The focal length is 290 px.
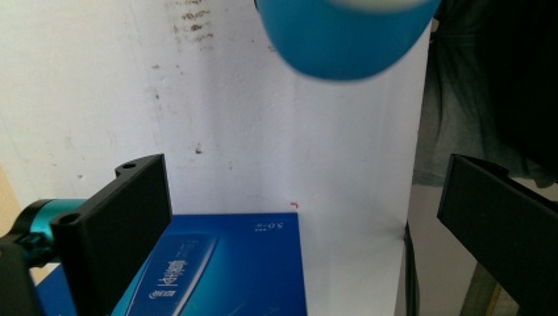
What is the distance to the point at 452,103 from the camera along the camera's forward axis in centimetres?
39.3

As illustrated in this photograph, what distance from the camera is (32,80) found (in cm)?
30.9

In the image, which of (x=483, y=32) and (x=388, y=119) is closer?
(x=388, y=119)

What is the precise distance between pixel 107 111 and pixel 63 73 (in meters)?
0.057

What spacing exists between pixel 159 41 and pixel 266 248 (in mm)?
242

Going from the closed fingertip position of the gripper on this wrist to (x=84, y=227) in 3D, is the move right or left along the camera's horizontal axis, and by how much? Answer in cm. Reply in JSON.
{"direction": "left", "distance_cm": 5.2}

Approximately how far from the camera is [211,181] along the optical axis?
346 mm

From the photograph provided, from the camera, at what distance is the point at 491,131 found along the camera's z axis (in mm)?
379

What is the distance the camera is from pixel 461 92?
388mm

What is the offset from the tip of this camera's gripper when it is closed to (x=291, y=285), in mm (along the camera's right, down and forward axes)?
(1, 106, 138)

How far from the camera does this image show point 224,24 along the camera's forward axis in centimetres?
28.8

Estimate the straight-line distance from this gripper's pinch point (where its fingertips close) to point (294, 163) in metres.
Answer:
0.226

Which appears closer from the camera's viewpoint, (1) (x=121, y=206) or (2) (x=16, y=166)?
(1) (x=121, y=206)

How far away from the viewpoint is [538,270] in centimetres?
6.5

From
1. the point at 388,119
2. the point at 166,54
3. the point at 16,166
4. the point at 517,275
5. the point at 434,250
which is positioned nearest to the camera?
the point at 517,275

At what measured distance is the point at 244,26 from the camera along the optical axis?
28.9 centimetres

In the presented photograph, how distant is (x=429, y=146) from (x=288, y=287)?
0.290m

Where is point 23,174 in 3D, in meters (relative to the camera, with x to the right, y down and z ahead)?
(-0.312, 0.021, 0.347)

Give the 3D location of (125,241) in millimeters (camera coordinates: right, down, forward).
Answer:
(-40, 22, 74)

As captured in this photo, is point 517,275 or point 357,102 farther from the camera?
point 357,102

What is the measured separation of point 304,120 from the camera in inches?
12.64

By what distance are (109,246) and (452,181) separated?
10.1cm

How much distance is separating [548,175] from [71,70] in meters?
0.592

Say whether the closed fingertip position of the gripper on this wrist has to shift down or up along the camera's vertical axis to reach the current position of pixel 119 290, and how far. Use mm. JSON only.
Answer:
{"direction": "down", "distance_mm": 27}

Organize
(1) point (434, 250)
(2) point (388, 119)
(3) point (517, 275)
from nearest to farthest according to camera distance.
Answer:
(3) point (517, 275) → (2) point (388, 119) → (1) point (434, 250)

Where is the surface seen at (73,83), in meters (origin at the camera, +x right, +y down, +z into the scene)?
(-0.224, -0.081, 0.309)

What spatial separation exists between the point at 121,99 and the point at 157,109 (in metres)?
0.040
